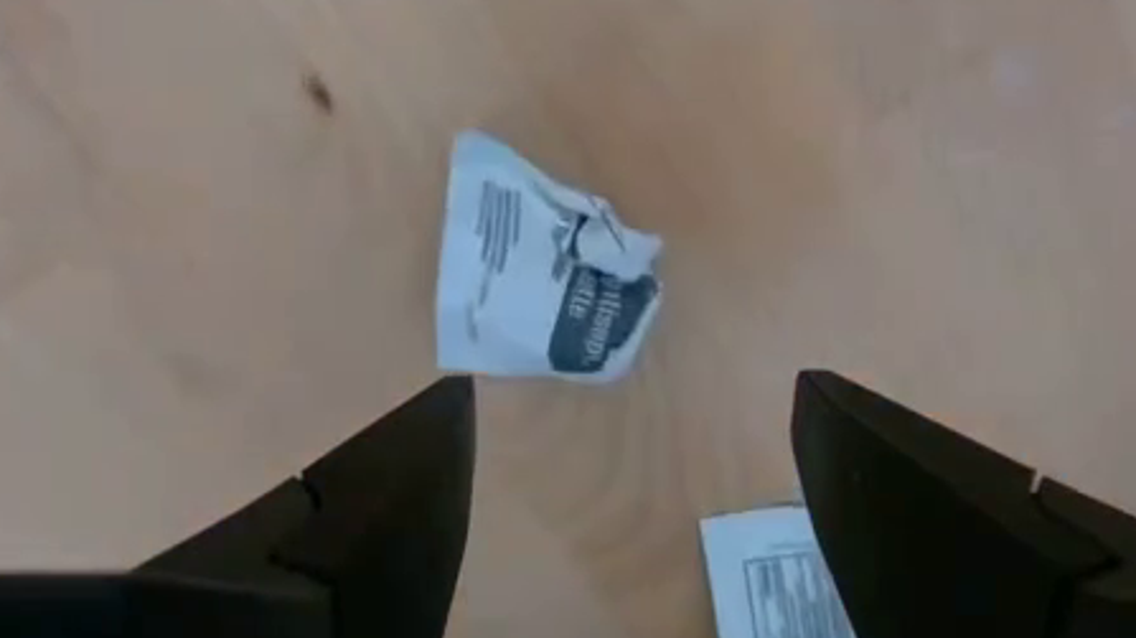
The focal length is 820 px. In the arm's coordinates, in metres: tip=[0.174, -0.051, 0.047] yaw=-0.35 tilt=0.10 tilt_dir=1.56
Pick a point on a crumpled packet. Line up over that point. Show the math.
Crumpled packet: pixel (552, 291)
Spot straight below the gripper: (616, 303)
Gap right in the image ≈ -0.012 m
Gap up in the image ≈ 0.001 m
Image right, in the arm's axes = (cos(yaw), sin(yaw)) = (cos(-0.35), sin(-0.35)) = (0.939, -0.343)
Image up, in the arm's axes = (-sin(yaw), cos(yaw)) = (0.343, 0.939)
Move = gap right × image right + gap up × image up = -0.012 × (0.939, -0.343) + 0.001 × (0.343, 0.939) = (-0.011, 0.005) m
Target = tip + move = (0.174, -0.051) + (-0.011, 0.005) = (0.163, -0.046) m
Distance to move = √((-0.011)² + 0.005²) = 0.012 m
Lined up before the move (within 0.02 m)? 0.012 < 0.02, so yes
